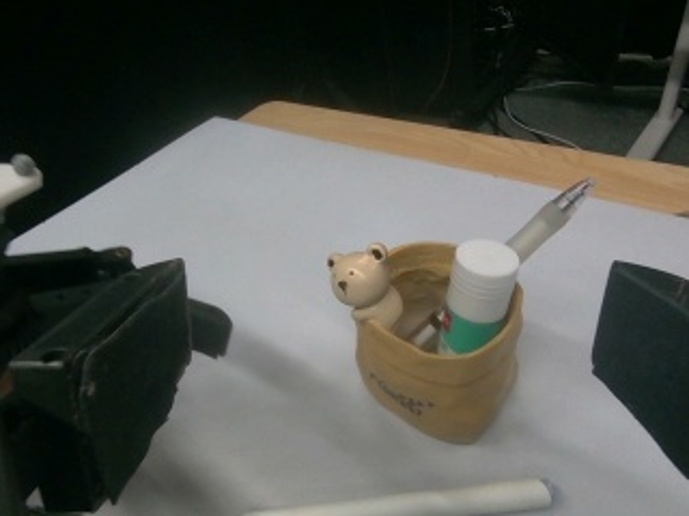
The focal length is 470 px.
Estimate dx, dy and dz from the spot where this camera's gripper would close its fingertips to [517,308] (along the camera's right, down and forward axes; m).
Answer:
(0.065, 0.013, 0.087)

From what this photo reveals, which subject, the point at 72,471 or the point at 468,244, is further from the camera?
the point at 468,244

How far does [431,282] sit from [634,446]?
123mm

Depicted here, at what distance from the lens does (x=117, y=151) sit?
42.95 inches

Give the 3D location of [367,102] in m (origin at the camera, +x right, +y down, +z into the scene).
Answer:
(0.079, -0.548, 1.639)

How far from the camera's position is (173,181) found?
514mm

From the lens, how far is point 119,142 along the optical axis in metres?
1.089

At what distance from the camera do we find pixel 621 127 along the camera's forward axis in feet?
4.988

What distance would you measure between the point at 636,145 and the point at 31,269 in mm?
1600

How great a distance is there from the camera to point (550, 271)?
314mm

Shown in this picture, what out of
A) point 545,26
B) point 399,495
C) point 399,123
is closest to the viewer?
point 399,495

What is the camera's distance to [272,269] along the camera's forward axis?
370 mm

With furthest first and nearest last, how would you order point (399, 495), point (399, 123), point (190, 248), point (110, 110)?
point (110, 110), point (399, 123), point (190, 248), point (399, 495)

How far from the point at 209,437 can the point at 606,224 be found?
303 millimetres

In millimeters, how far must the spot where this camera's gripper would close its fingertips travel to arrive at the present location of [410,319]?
137

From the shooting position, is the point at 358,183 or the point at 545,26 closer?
the point at 358,183

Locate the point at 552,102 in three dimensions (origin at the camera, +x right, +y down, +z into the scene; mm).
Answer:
(770, -579, 1728)

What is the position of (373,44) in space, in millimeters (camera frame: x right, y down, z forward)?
(94, -692, 1507)

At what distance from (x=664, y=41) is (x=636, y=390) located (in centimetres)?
211.0

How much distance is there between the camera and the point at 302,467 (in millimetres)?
246

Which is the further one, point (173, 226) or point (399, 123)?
point (399, 123)

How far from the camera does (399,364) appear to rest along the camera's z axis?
0.208 m

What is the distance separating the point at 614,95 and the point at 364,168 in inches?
64.04

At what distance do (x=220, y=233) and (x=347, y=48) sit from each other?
1298 millimetres

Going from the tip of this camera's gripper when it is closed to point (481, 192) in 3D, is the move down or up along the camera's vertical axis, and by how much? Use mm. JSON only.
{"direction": "up", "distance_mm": 64}

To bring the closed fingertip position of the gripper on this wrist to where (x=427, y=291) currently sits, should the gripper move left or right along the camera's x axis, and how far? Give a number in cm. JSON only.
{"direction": "right", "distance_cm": 3.6}

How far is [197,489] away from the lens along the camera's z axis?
247 millimetres
